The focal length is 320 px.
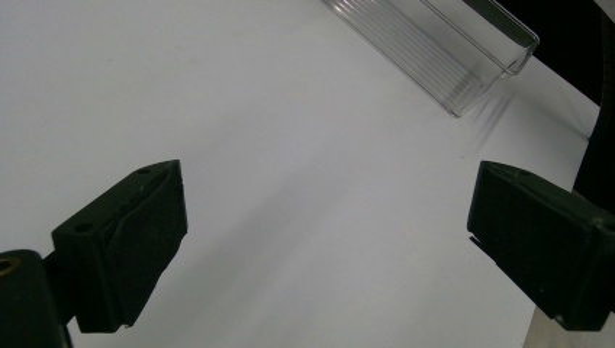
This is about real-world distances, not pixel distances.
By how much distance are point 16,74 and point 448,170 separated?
0.361m

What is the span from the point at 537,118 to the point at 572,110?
8.4cm

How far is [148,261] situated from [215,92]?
0.709 ft

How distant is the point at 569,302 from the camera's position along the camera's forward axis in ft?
0.219

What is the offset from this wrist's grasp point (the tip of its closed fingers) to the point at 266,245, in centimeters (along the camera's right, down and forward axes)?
(-3.9, 4.8, 10.8)

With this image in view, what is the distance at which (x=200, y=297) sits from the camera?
193 mm

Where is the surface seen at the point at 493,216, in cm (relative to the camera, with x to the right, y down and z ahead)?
(5.2, 1.2, 8.7)

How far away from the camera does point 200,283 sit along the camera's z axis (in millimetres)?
196

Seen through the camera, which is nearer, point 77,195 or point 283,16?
point 77,195

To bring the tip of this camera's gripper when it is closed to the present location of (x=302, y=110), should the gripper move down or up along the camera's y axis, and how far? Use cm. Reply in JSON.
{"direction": "up", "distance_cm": 5.9}

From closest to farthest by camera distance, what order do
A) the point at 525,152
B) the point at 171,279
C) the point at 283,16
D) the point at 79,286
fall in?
1. the point at 79,286
2. the point at 171,279
3. the point at 283,16
4. the point at 525,152

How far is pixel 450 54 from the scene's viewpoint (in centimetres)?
39.9

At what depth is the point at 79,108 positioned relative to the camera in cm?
22.3

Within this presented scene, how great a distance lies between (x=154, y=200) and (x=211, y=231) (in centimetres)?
14.4

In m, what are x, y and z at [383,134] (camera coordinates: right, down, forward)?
(0.073, -0.039, 0.304)

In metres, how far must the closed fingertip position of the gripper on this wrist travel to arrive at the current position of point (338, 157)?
0.165

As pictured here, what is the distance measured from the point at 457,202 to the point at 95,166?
29.6 centimetres

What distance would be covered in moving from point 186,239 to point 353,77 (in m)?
0.227

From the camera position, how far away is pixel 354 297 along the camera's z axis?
0.730ft

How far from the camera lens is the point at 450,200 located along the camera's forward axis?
29.2cm

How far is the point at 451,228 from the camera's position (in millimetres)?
277

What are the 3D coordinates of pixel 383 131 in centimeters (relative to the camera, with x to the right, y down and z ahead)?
(7.4, -4.2, 30.6)

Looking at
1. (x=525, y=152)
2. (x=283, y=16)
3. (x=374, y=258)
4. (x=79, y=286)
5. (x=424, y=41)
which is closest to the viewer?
(x=79, y=286)

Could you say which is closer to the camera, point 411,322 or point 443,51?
point 411,322

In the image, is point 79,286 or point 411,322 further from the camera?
point 411,322

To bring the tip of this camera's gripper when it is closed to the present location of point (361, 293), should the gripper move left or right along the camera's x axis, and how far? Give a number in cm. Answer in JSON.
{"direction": "right", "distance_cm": 2.9}

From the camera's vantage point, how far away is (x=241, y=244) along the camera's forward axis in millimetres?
215
